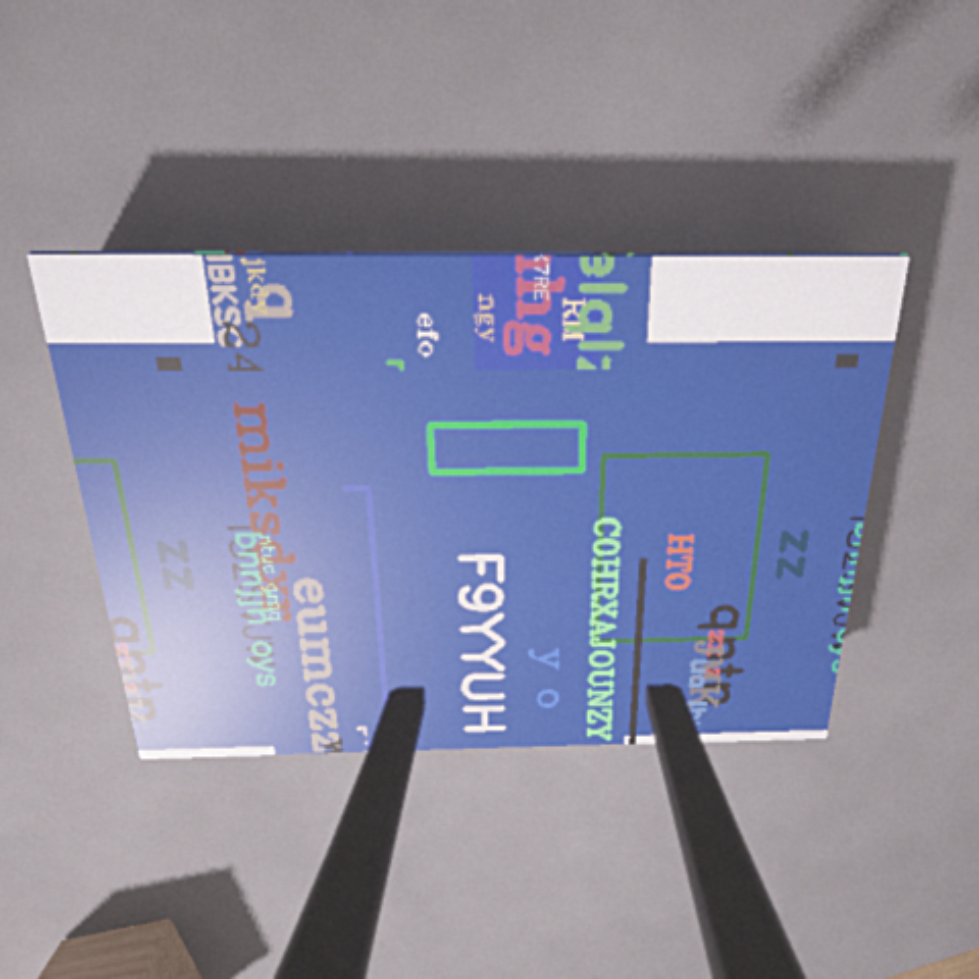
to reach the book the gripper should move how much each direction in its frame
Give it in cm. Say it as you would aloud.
left by two centimetres, up by zero centimetres, forward by nine centimetres
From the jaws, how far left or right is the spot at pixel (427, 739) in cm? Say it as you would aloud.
left by three centimetres
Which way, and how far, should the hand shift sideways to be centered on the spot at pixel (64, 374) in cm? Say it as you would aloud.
left by twelve centimetres
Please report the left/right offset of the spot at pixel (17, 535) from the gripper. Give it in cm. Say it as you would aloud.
left by seventeen centimetres
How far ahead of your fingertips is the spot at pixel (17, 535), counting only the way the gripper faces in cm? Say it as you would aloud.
eleven centimetres
